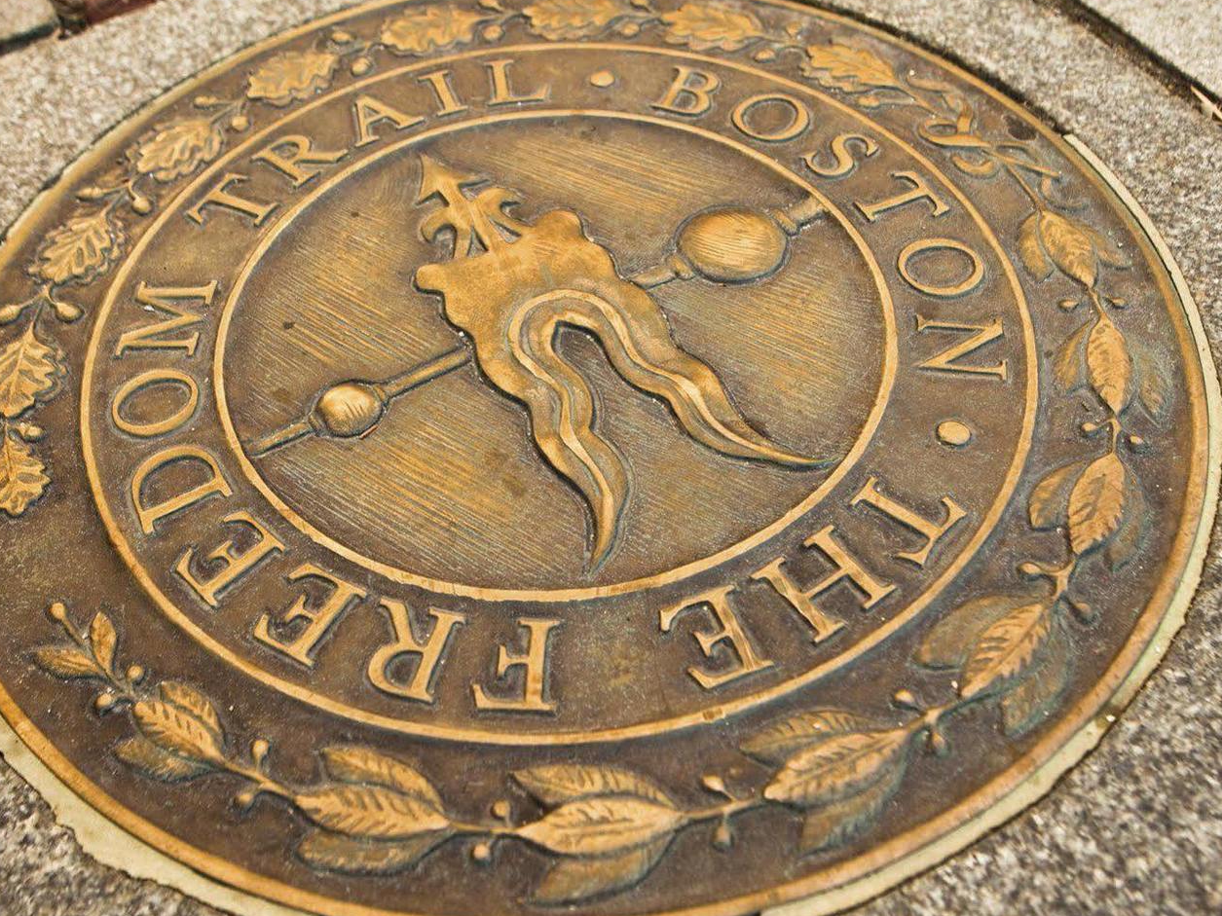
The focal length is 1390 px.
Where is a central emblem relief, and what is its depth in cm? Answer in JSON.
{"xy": [550, 354], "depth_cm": 46.7}
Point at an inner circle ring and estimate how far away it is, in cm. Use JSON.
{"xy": [564, 736], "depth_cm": 40.1}
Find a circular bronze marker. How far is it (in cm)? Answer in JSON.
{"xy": [564, 471], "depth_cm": 44.4}
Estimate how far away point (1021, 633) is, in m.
0.410
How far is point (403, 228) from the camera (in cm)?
51.3
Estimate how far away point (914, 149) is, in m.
0.523
